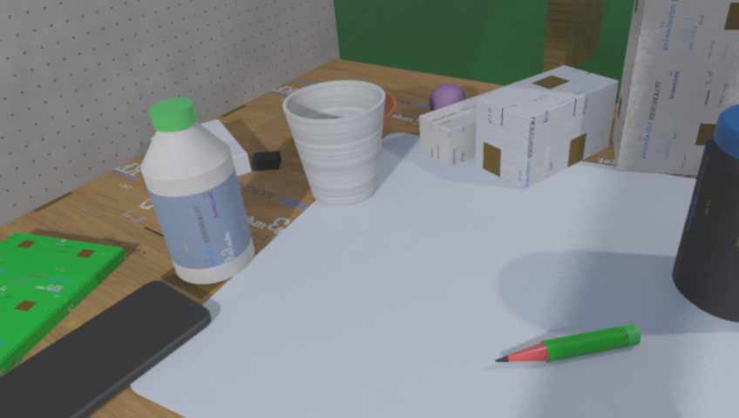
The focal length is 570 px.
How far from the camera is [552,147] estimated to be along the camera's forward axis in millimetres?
520

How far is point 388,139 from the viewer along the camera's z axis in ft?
2.08

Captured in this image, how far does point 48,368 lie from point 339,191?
259 millimetres

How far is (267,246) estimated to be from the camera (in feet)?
1.58

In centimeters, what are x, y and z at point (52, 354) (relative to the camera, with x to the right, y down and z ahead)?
(-21.3, 9.8, 38.6)

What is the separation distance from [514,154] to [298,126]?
194 millimetres

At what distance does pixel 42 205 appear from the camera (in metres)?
0.58

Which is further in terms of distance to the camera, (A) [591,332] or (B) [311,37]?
(B) [311,37]

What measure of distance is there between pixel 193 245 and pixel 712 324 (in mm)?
359

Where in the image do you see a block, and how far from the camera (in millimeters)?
(266,160), 595 millimeters

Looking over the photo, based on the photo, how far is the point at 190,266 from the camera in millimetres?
441

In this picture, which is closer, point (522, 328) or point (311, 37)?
point (522, 328)

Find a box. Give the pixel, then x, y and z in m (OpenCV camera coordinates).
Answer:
[544,124], at (0.152, -0.073, 0.500)

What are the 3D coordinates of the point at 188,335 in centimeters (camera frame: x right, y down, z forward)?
(-12.4, 8.7, 39.5)

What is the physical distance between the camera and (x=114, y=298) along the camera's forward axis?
448mm

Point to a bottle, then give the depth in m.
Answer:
[196,196], 0.407 m

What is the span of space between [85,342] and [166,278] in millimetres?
85

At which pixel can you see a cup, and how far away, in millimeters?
[341,142], 480 millimeters

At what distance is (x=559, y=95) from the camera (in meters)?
0.52

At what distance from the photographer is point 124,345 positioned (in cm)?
38.8

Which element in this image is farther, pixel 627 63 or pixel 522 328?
pixel 627 63
